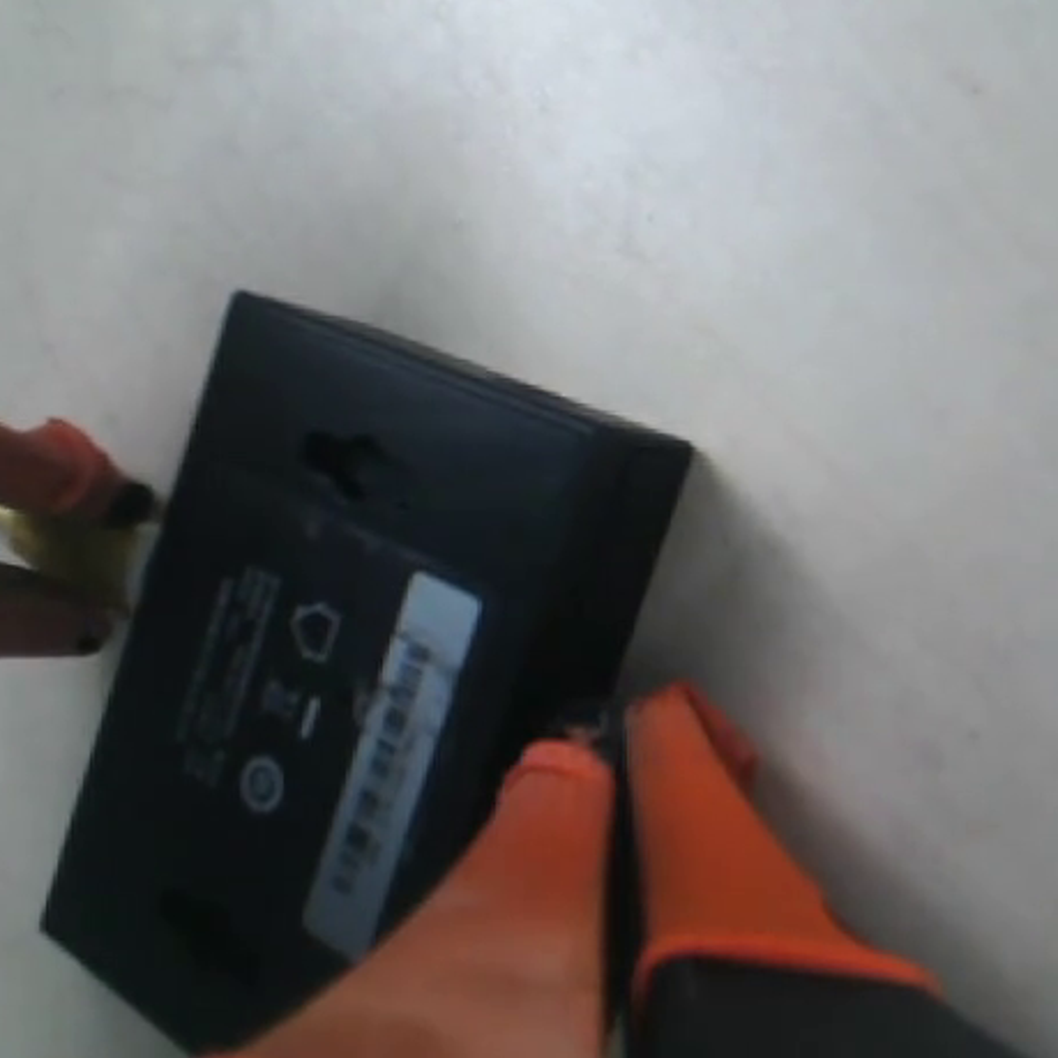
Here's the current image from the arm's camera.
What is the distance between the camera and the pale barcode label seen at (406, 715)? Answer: 11.0 cm
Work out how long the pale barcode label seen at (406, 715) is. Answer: 3.8 cm
